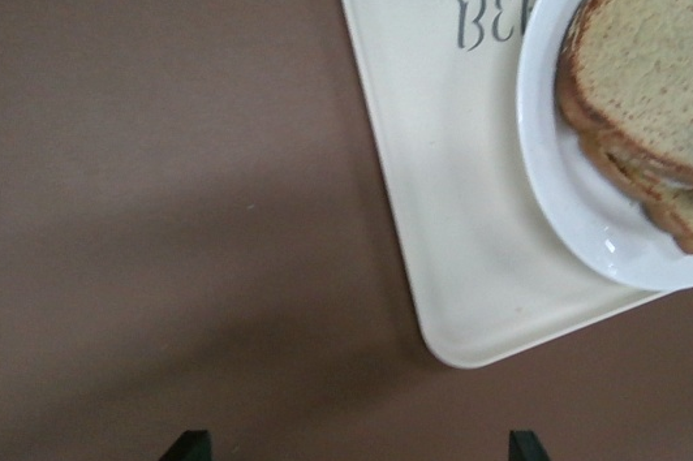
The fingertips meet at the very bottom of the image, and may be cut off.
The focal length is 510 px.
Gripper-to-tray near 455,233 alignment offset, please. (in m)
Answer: 0.046 right, 0.060 up
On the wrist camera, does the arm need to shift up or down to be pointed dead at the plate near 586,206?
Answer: up
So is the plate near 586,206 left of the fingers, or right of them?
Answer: right
